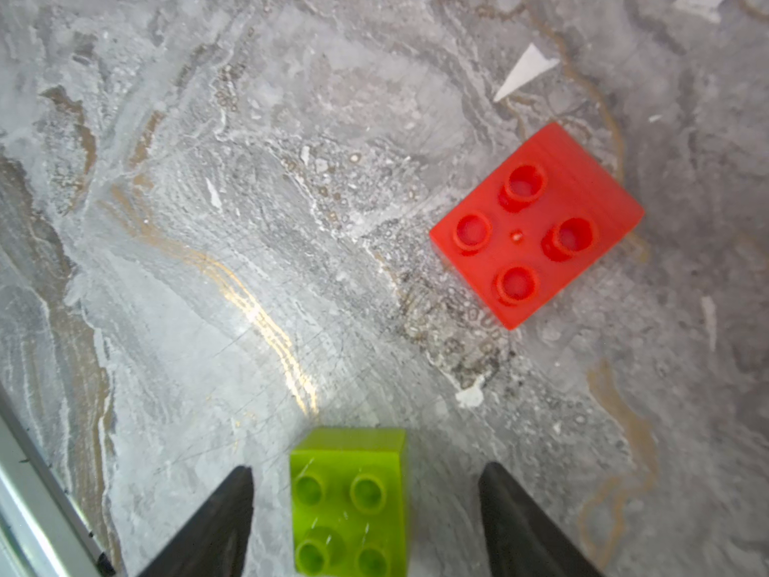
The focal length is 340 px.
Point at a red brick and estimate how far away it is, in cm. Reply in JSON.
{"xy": [537, 225], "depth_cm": 8.3}
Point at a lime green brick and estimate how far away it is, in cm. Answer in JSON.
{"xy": [349, 506], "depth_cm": 9.0}
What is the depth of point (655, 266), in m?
0.095
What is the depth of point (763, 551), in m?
0.087
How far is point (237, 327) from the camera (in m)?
0.123
